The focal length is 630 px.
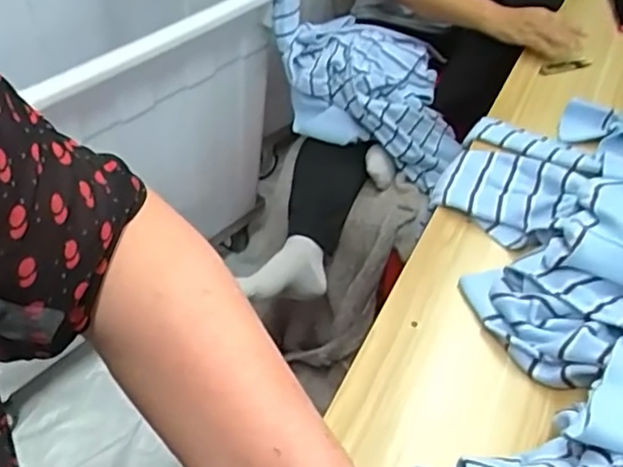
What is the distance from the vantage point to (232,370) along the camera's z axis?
261 millimetres

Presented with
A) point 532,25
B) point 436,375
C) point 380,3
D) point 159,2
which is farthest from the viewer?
point 159,2

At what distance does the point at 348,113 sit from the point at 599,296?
1.994 feet

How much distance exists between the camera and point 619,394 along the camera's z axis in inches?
20.87

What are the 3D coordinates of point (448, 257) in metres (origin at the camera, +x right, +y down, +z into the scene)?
(0.159, 0.028, 0.732)

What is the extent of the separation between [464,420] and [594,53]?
2.263 ft

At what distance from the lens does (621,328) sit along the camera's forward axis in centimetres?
60.6

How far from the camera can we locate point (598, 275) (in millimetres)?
647

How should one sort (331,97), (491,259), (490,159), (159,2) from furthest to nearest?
(159,2), (331,97), (490,159), (491,259)

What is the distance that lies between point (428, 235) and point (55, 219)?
555 mm

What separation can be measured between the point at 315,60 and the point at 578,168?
0.525 meters

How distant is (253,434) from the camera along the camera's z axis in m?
0.245

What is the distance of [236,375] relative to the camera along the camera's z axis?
0.854 ft

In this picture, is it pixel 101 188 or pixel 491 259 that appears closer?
pixel 101 188

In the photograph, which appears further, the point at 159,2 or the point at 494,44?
the point at 159,2

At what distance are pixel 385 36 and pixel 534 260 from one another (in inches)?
23.70

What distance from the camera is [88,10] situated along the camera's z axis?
1589 mm

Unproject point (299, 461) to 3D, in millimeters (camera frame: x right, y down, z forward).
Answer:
(-4, 86, 239)

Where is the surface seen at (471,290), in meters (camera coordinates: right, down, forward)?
(0.175, 0.063, 0.693)

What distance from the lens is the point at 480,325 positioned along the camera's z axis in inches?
26.46

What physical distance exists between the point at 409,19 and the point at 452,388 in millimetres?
882

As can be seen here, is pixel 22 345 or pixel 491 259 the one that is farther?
pixel 491 259

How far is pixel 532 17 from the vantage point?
102.9 centimetres
